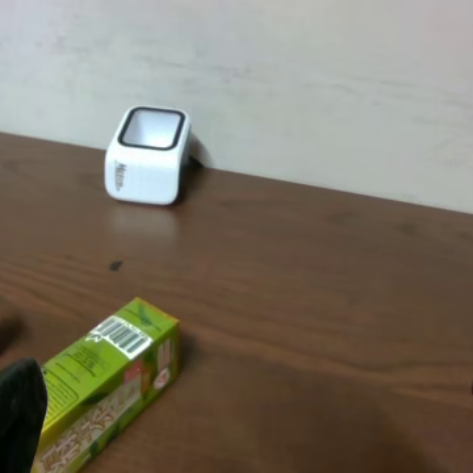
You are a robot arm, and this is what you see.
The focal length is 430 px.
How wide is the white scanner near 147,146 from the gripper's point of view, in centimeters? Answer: ~9.0 cm
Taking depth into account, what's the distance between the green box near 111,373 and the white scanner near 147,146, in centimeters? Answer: ~32.0 cm
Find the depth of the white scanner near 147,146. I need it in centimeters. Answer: ~48.7 cm
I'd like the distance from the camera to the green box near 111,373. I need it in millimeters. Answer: ~221 mm
